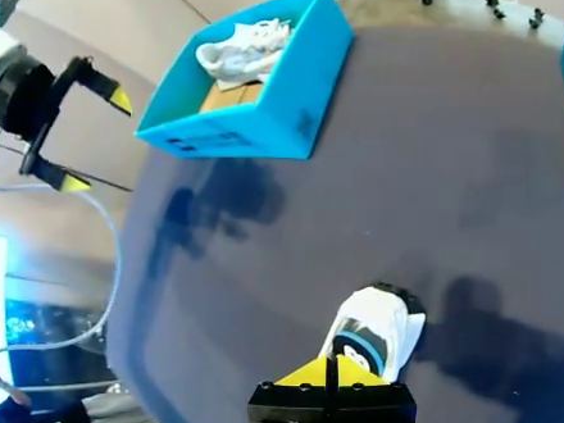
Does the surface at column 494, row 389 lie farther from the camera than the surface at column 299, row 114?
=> No.
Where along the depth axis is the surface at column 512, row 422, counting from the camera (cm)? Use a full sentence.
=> The z-distance from the camera to the surface at column 512, row 422 is 15.3 centimetres.
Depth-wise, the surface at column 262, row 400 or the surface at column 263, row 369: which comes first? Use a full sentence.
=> Of the surface at column 263, row 369 and the surface at column 262, row 400, the one nearer the lens is the surface at column 262, row 400.
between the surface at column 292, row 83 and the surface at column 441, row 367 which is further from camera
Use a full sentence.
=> In terms of distance to the camera, between the surface at column 292, row 83 and the surface at column 441, row 367 the larger belongs to the surface at column 292, row 83.
